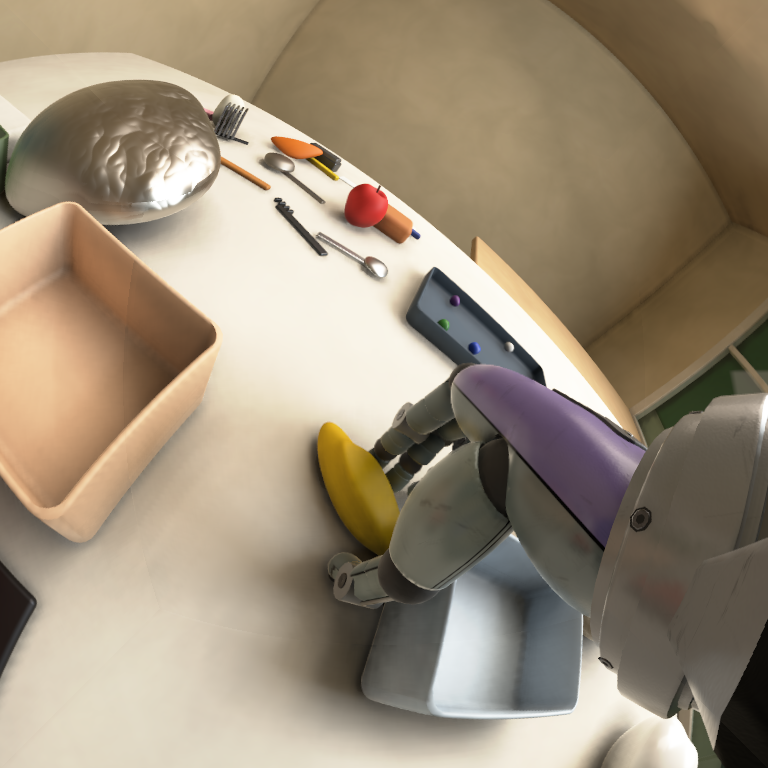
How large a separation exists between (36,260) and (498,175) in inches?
100.50

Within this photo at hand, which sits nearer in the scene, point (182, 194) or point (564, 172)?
point (182, 194)

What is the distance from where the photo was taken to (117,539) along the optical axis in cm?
9.2

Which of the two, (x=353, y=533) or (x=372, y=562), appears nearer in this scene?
(x=372, y=562)

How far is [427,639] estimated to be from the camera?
104 millimetres

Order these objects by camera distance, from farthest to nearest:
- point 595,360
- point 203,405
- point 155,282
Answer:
point 595,360 > point 203,405 > point 155,282

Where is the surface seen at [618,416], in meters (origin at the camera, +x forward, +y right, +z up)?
(1.263, 1.081, -0.150)

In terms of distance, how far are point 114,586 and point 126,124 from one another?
25.5 centimetres

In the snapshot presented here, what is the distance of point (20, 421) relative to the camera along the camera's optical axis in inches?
3.15

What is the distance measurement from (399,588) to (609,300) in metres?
2.93

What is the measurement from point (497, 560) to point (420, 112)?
8.597 feet

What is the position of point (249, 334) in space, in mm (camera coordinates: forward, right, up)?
(195, -84, 31)

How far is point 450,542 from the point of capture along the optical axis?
78 mm

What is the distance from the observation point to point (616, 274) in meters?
2.09

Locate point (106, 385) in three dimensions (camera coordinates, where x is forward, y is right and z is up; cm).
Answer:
(11.8, -13.1, -0.1)

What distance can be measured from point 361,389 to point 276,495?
0.10 meters

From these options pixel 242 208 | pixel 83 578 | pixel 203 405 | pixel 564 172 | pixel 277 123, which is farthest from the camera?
pixel 564 172

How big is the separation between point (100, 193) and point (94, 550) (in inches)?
7.53

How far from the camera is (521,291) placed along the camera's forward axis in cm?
123.1

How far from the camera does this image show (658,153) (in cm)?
140.6

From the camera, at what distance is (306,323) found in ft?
0.76

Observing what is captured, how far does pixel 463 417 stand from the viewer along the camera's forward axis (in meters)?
0.11

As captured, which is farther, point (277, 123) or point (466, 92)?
point (466, 92)
